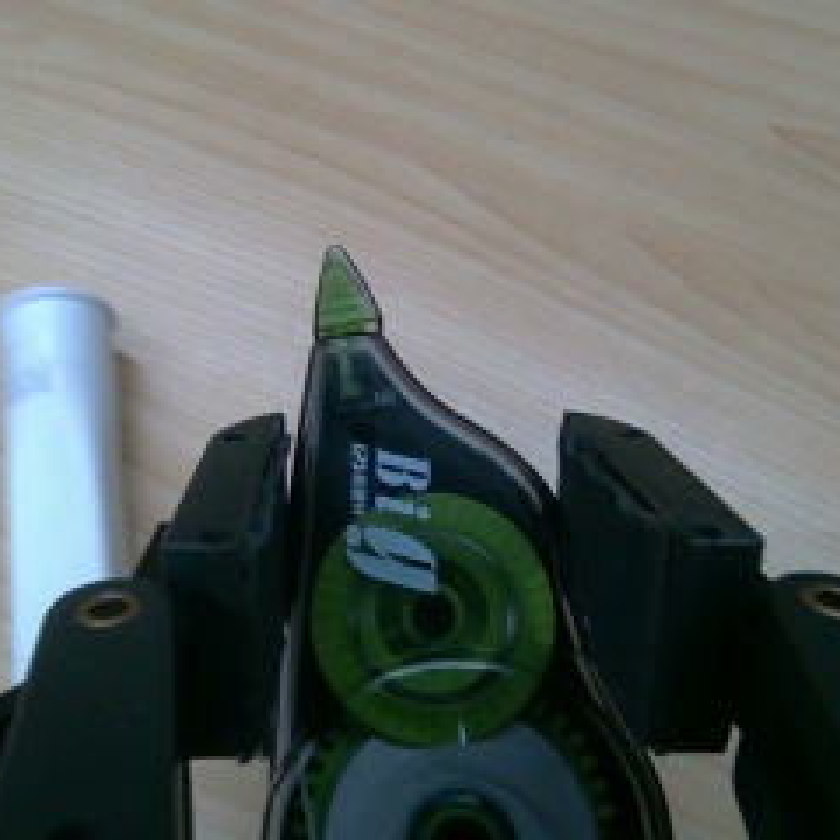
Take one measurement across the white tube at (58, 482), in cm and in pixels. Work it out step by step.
Real size: about 2.2 cm
Opposite edges: (4, 485), (119, 480)
Size in pixels = sqrt((119 - 4)^2 + (485 - 480)^2) = 115 px
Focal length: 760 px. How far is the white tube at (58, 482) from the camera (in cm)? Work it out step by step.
Depth = focal length * real size / size in pixels = 760 * 2.2 / 115 = 14.5 cm
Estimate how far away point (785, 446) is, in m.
0.175
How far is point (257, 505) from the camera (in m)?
0.078
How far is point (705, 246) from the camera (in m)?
0.199
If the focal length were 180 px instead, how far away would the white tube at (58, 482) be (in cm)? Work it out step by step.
Depth = focal length * real size / size in pixels = 180 * 2.2 / 115 = 3.4 cm
